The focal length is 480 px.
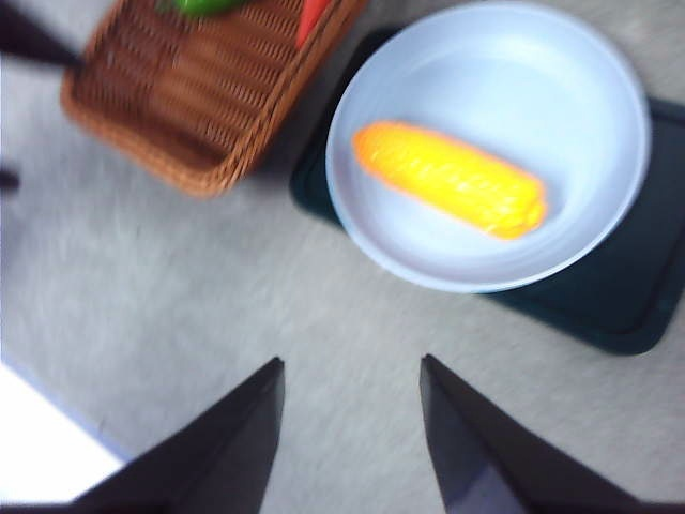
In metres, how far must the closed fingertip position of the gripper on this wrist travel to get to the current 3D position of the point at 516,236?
0.212

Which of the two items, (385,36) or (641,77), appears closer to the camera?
(641,77)

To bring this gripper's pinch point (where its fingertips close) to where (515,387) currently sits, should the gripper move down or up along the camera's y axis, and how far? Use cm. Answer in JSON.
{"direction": "down", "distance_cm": 5.3}

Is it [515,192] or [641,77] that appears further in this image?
[641,77]

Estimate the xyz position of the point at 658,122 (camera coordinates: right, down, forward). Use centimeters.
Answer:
(19.7, -8.5, 31.0)

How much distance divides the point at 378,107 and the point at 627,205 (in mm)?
181

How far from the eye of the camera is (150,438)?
0.369 metres

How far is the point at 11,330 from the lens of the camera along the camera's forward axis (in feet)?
1.417

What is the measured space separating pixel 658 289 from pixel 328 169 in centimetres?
22.0

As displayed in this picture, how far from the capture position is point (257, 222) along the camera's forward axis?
38.2cm

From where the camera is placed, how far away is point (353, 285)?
0.348m

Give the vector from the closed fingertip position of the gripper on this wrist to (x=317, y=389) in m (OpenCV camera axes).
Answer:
(-0.025, 0.064, 0.215)

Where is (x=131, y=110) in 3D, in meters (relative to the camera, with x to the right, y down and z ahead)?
(-0.190, -0.125, 0.420)

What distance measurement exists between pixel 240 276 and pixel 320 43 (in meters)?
0.180

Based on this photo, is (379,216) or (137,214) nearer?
(379,216)

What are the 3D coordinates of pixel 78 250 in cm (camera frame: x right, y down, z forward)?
(-24.1, -0.5, 42.9)

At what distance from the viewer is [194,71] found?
1.382 ft

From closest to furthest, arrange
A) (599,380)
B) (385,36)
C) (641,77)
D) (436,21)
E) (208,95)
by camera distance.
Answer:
(599,380), (641,77), (436,21), (385,36), (208,95)

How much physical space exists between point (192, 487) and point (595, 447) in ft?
0.930

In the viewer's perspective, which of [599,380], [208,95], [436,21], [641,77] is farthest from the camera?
[208,95]

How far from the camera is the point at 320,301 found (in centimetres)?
35.3

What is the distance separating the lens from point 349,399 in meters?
0.331

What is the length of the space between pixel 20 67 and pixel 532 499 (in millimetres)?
618

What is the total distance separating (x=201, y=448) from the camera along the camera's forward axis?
7.8 cm

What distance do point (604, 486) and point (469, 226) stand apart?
269 millimetres

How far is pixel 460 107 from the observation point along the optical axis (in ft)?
1.147

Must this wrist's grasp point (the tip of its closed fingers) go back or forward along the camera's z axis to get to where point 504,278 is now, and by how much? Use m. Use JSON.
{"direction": "forward", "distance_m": 0.173}
